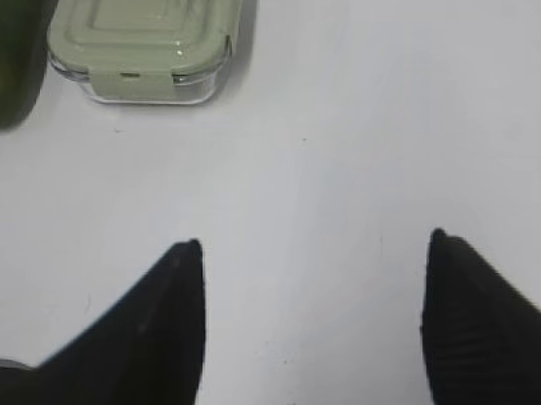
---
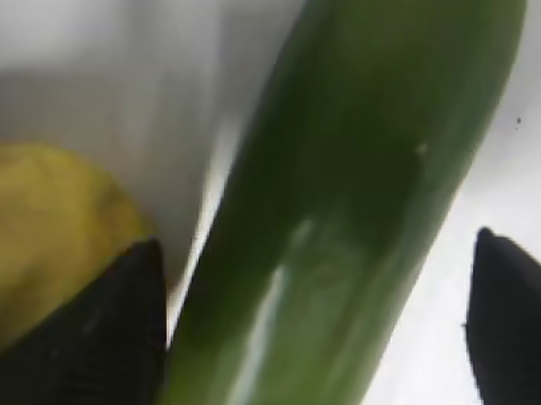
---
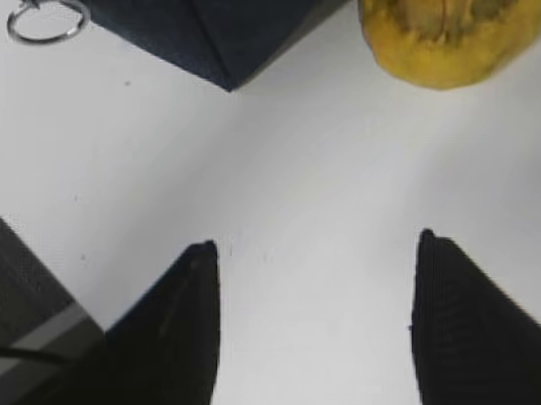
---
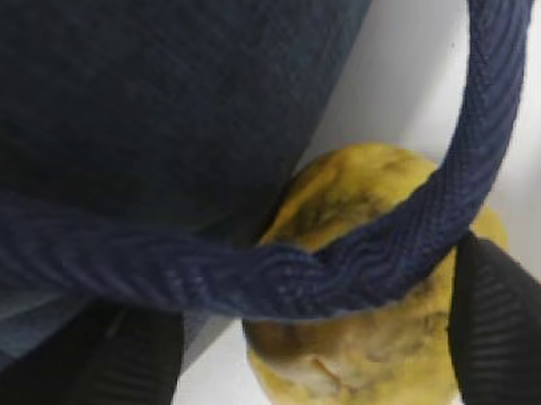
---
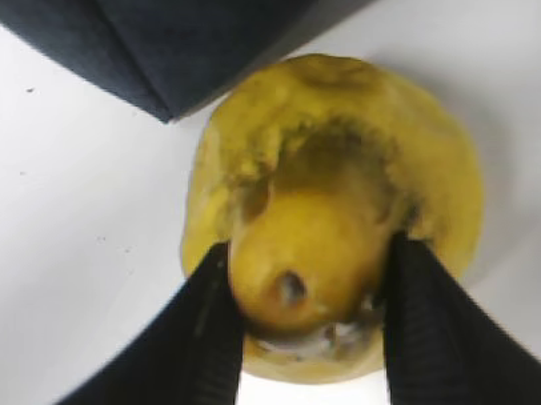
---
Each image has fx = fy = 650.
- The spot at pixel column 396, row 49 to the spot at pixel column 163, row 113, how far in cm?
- around 7.2 centimetres
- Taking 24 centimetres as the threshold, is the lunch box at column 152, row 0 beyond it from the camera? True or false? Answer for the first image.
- true
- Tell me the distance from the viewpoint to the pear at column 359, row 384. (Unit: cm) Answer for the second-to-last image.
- around 13.7 centimetres
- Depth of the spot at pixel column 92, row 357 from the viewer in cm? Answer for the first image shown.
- around 8.5 centimetres
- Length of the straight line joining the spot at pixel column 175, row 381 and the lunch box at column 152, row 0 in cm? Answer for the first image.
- around 31.8 centimetres
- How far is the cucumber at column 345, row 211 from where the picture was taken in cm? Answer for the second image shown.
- around 10.5 centimetres
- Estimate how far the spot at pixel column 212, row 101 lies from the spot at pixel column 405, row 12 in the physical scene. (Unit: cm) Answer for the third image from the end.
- around 11.7 centimetres
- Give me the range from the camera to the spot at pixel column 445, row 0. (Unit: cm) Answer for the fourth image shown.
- around 22.4 centimetres
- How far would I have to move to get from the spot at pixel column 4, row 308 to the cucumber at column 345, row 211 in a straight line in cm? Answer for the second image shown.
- around 6.4 centimetres
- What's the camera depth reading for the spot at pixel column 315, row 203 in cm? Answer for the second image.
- around 10.6 centimetres
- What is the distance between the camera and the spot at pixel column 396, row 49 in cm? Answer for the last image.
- around 18.7 centimetres
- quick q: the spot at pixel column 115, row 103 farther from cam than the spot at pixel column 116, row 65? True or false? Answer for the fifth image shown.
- true
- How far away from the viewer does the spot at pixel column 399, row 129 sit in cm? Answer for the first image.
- around 39.8 centimetres
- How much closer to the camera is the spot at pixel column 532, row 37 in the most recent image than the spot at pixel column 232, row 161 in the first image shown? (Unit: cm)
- 22.0 centimetres
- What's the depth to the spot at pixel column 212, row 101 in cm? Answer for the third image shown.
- around 29.9 centimetres
